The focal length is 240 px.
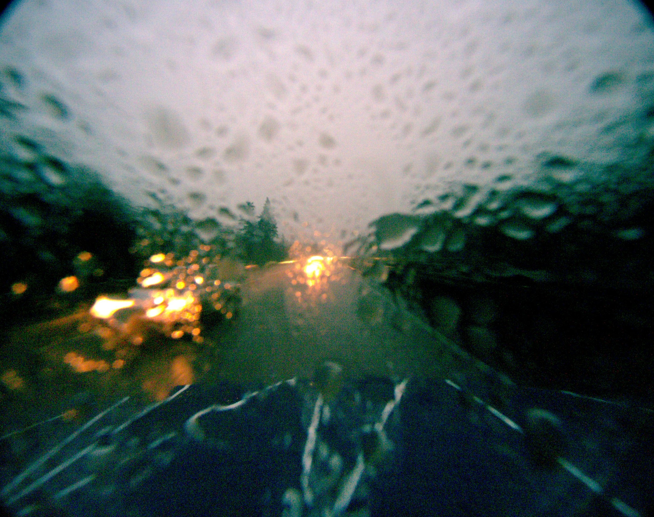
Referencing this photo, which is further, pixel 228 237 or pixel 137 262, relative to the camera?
pixel 228 237

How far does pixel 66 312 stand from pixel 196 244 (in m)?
42.6

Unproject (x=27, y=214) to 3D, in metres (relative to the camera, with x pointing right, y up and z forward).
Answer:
(-28.35, 4.17, 22.42)

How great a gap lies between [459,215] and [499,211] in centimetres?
1298

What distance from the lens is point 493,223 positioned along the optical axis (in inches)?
1785

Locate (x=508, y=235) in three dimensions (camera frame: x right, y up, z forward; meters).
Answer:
(30.07, 3.82, 39.72)

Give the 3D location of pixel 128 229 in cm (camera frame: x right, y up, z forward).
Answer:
(-3196, 466, 3825)

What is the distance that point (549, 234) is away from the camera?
112 feet

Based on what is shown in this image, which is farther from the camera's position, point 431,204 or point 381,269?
point 431,204

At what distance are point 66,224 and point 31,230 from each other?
9.23 metres

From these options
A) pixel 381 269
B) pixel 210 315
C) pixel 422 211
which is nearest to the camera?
pixel 210 315

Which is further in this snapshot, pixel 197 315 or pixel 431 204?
pixel 431 204

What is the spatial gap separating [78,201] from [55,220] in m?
7.53

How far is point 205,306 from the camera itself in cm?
553

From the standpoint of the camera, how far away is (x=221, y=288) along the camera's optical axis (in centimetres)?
655

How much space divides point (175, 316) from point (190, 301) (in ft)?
1.51

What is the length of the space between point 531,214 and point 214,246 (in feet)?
196

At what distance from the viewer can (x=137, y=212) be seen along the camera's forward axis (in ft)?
120

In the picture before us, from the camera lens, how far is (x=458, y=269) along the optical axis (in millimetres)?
7325

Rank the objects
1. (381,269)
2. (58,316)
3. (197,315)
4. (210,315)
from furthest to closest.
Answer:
(381,269) > (58,316) > (210,315) > (197,315)

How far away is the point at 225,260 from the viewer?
52.1 metres

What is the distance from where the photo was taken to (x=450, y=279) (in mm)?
8132

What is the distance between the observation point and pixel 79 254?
21383mm
